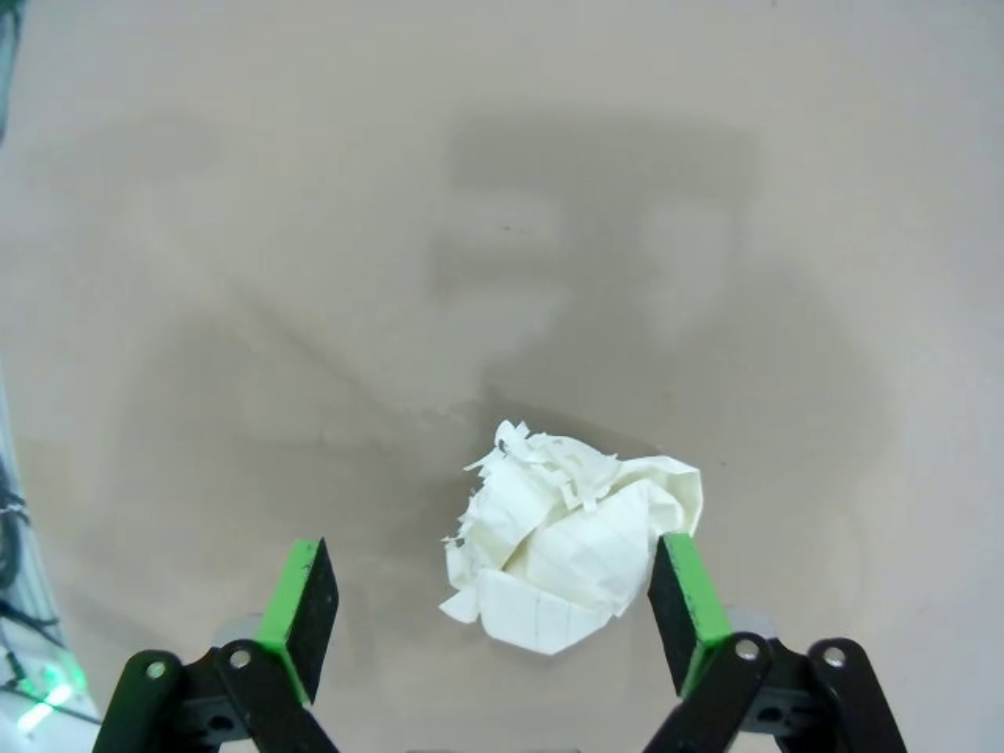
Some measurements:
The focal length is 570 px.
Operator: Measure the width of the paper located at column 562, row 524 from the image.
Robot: 1.8 in
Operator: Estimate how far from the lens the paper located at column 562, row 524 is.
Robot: 5.0 in
